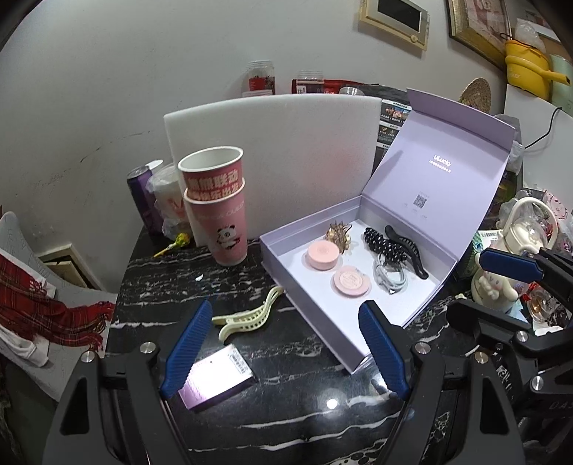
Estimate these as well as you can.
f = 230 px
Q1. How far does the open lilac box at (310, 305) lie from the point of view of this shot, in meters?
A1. 0.261 m

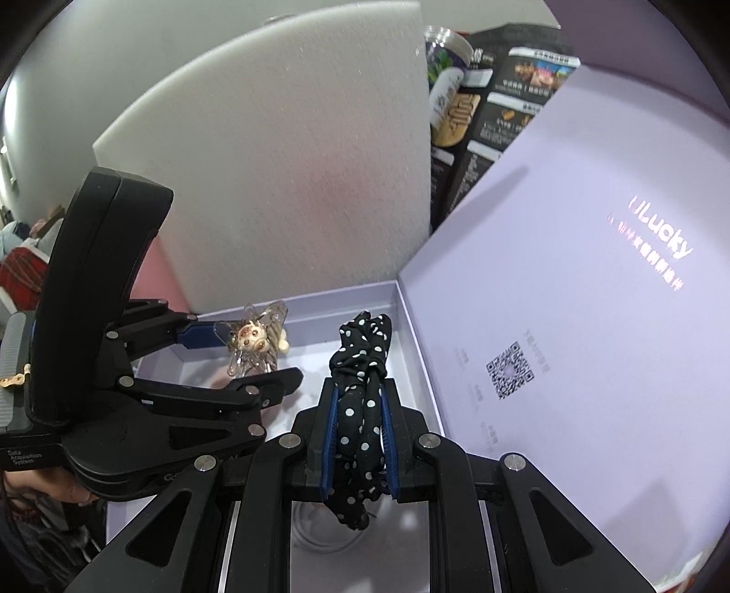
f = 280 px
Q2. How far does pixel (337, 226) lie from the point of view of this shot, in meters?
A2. 0.184 m

